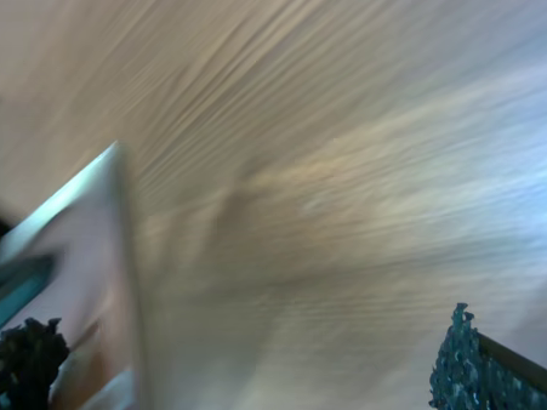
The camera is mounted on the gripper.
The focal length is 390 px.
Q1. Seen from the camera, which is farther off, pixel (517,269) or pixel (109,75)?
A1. pixel (109,75)

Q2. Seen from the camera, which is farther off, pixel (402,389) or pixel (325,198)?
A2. pixel (325,198)

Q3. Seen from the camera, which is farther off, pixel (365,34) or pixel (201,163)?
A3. pixel (201,163)

